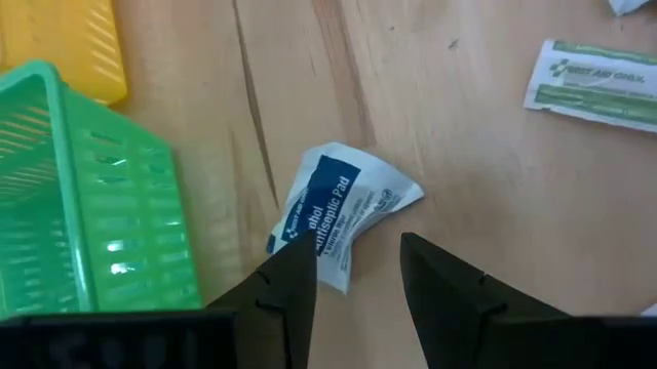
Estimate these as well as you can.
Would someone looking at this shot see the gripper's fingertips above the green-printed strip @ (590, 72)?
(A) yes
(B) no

B

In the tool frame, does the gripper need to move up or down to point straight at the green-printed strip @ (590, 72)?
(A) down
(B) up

B

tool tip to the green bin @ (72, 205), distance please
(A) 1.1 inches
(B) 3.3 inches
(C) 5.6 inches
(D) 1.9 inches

B

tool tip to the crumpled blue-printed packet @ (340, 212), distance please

0.7 inches

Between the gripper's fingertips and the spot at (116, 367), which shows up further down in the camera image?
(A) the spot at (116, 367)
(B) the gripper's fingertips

A

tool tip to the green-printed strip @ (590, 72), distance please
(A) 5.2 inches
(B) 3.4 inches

B

